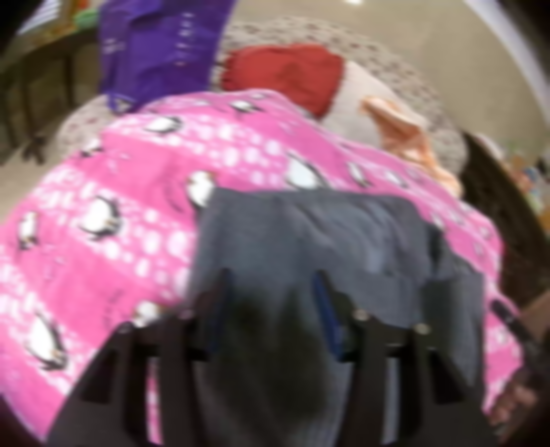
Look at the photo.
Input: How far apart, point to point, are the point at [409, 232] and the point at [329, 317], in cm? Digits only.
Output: 15.3
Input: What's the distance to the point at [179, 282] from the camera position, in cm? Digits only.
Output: 15.7
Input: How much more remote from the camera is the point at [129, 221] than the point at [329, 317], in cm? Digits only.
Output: 8.1
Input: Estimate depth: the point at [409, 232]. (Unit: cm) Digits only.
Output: 18.1
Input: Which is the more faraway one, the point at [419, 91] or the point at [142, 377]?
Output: point at [419, 91]
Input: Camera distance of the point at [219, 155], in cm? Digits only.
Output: 21.7
